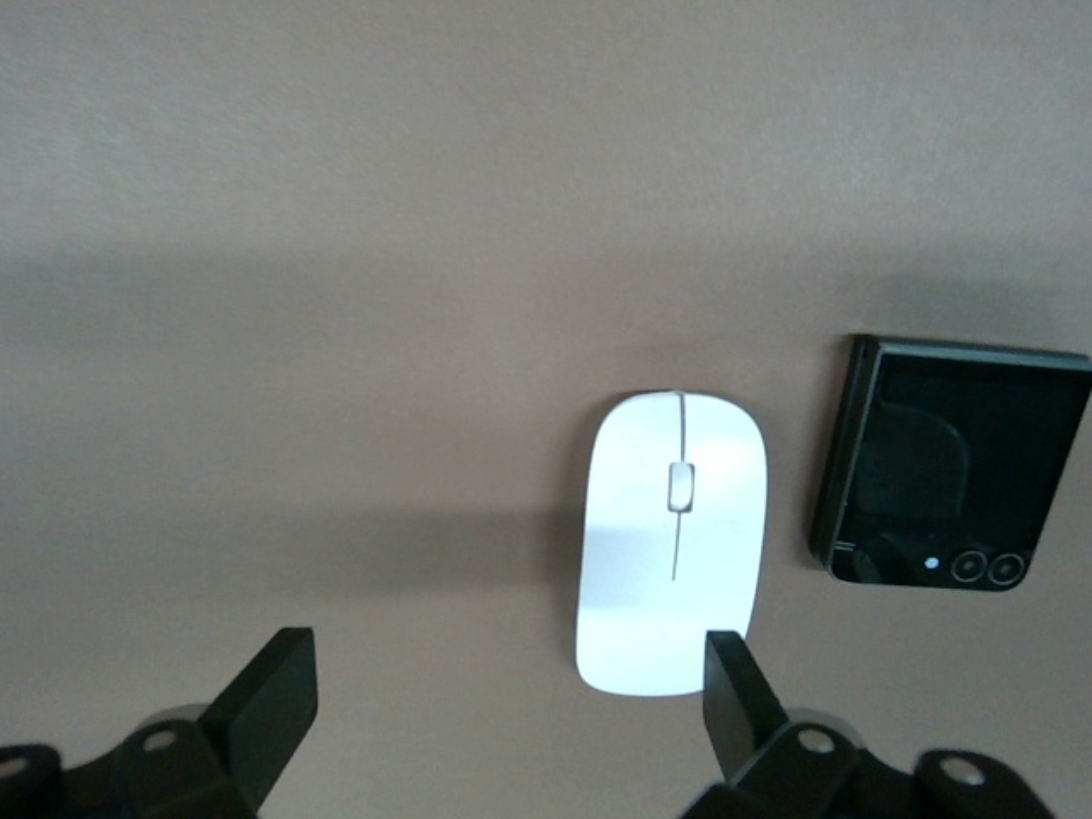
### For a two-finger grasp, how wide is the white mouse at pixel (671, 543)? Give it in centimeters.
5.7 centimeters

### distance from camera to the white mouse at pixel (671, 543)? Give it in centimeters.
20.5 centimeters

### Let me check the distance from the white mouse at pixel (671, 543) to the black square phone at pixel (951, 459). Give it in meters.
0.094 meters

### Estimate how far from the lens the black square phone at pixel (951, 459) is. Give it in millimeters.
209 millimeters

